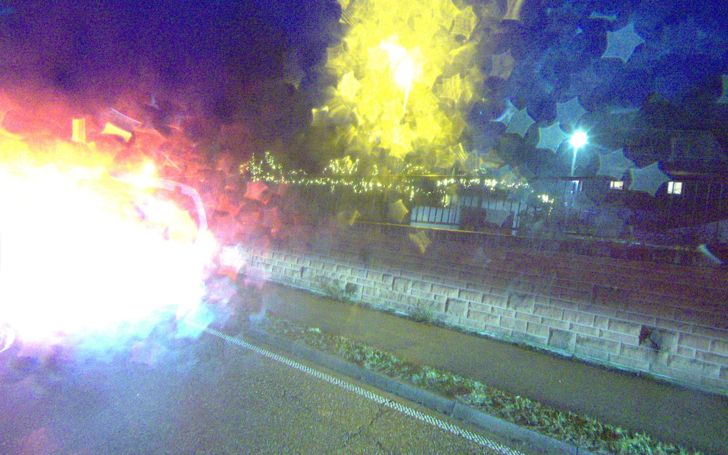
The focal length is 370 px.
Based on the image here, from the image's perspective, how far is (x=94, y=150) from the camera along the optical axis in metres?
3.52

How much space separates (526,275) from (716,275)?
2.32m

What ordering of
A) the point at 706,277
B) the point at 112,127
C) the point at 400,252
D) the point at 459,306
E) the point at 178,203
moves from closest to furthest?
the point at 112,127 → the point at 178,203 → the point at 706,277 → the point at 459,306 → the point at 400,252

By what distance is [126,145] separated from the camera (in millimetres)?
3722

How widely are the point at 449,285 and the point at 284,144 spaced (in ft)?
56.7

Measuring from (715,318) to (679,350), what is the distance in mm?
591

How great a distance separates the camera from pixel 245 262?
9691 mm

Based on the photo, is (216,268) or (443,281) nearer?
(216,268)

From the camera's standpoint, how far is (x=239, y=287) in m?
9.62

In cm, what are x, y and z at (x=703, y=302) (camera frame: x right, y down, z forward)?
(450, 83, 497)

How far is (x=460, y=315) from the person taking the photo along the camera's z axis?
659 cm

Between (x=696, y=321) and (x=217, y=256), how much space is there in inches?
248

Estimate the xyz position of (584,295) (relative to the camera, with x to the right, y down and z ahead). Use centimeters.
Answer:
(332, 85, 568)

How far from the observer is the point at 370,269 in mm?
7701

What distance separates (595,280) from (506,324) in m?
1.49

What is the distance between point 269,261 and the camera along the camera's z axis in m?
9.25

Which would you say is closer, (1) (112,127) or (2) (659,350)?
(1) (112,127)

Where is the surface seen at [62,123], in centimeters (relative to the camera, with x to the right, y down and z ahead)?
(-278, -101, 343)

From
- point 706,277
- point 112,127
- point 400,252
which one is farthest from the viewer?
point 400,252

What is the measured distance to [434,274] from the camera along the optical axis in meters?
6.98

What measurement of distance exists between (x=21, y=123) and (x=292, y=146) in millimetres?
24433

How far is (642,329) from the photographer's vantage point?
5.28 m

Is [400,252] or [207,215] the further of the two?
[400,252]
